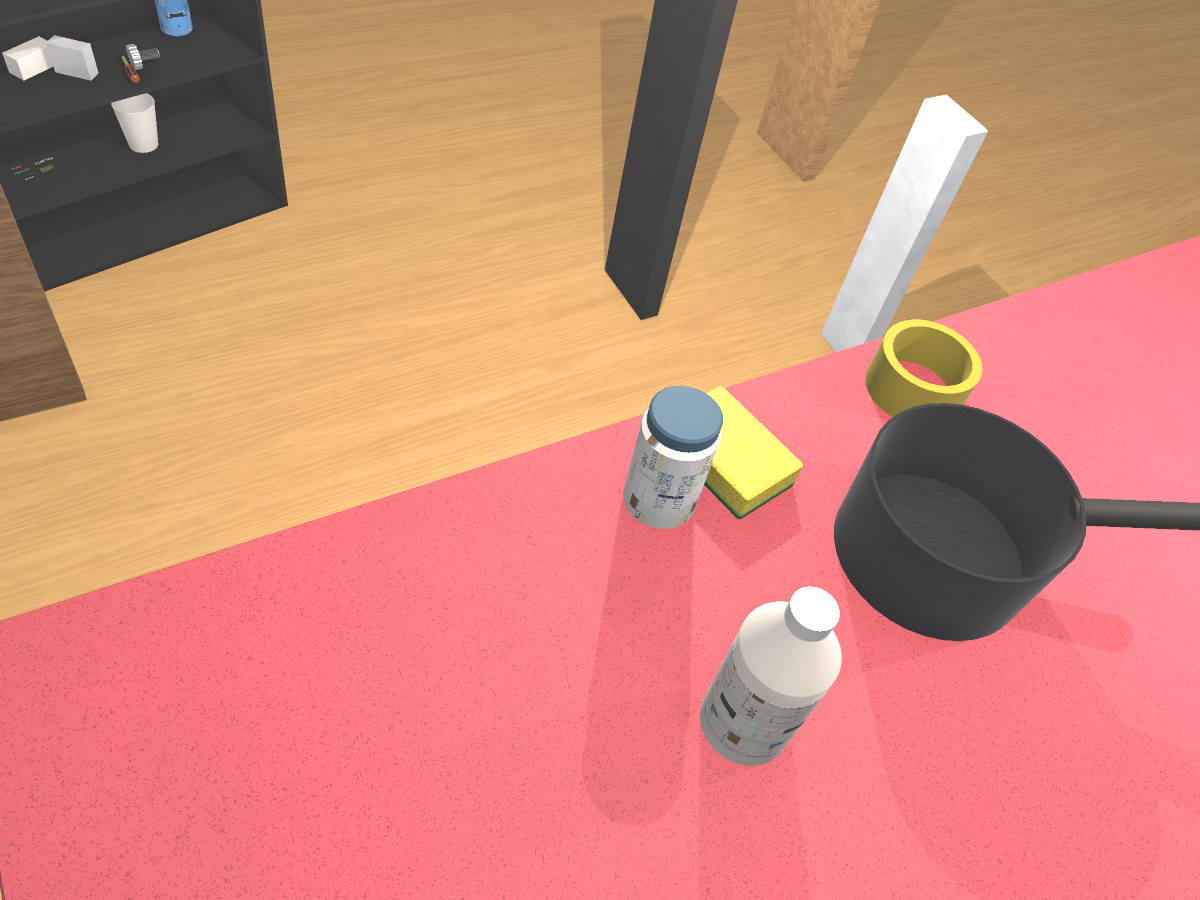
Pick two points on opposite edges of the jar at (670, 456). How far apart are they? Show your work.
Physical size ~ 5.8 cm
Edge pixels: (636, 445), (709, 469)
Size in pixels = sqrt((709 - 636)**2 + (469 - 445)**2) = 77 px
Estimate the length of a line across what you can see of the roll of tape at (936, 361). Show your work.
Physical size ~ 10.3 cm
Edge pixels: (866, 374), (977, 355)
Size in pixels = sqrt((977 - 866)**2 + (374 - 355)**2) = 113 px
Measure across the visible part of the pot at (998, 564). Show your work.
Physical size ~ 16.9 cm
Edge pixels: (967, 639), (1049, 449)
Size in pixels = sqrt((1049 - 967)**2 + (639 - 449)**2) = 207 px
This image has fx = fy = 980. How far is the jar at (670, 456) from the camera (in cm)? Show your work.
Depth = focal length * physical size / size in pixels = 980 * 5.8 / 77 = 73.8 cm
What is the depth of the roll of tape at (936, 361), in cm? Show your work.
Depth = focal length * physical size / size in pixels = 980 * 10.3 / 113 = 89.3 cm
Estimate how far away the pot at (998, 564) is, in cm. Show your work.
Depth = focal length * physical size / size in pixels = 980 * 16.9 / 207 = 80.0 cm
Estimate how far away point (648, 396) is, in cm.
217.3
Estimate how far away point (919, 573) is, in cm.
72.8
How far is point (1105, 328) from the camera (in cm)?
104.8
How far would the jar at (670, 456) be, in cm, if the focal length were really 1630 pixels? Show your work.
Depth = focal length * physical size / size in pixels = 1630 * 5.8 / 77 = 122.8 cm
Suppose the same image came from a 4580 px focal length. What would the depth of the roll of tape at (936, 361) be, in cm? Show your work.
Depth = focal length * physical size / size in pixels = 4580 * 10.3 / 113 = 417.5 cm
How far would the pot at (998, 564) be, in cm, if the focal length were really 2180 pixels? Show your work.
Depth = focal length * physical size / size in pixels = 2180 * 16.9 / 207 = 178.0 cm
